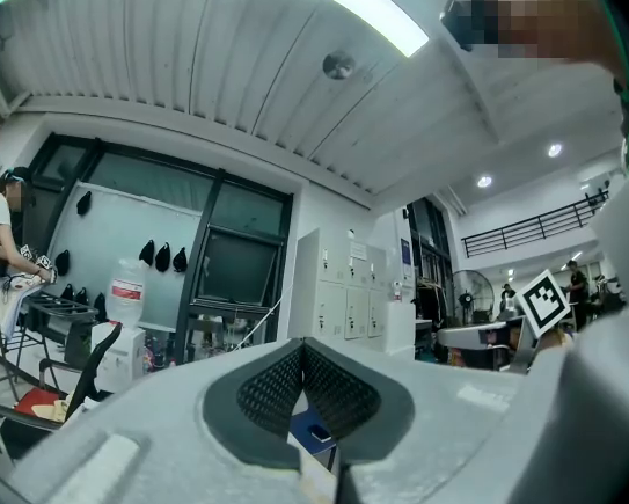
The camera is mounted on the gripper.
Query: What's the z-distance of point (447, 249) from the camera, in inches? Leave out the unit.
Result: 212
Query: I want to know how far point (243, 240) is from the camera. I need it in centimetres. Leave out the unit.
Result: 189
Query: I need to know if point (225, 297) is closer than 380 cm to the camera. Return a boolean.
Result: true
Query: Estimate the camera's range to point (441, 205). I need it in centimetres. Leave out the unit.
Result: 549
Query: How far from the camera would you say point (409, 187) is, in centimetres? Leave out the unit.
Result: 217
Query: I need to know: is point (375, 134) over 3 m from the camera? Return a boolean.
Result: false
